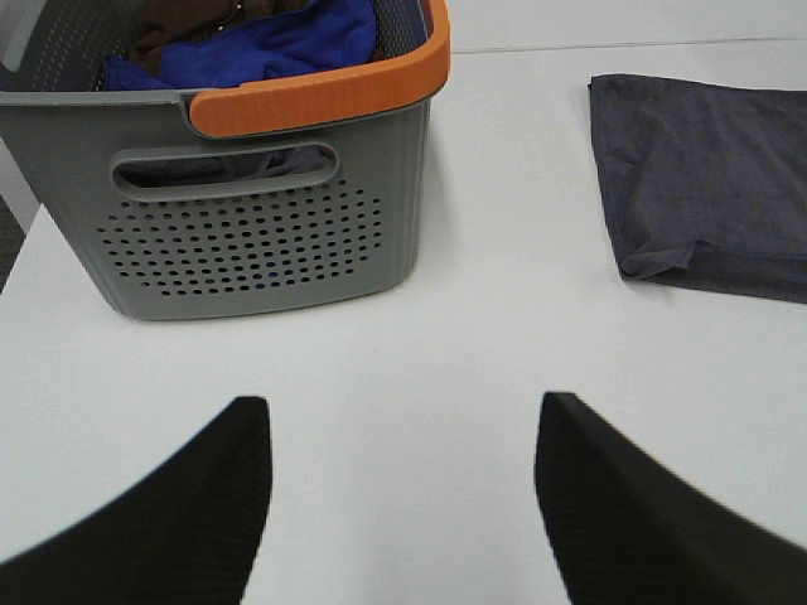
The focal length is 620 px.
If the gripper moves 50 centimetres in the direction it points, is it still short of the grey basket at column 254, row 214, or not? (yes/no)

no

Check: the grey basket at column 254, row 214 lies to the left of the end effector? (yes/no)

yes

